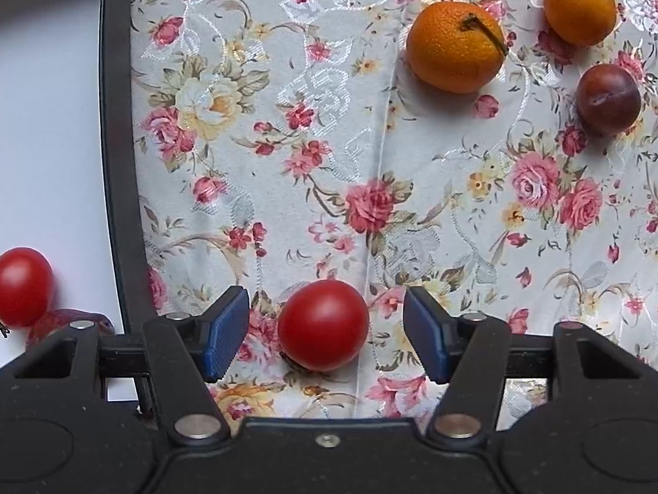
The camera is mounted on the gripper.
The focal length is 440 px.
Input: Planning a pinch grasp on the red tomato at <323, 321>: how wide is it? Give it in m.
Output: 0.032
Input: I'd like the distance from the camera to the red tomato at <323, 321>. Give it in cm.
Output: 15.1
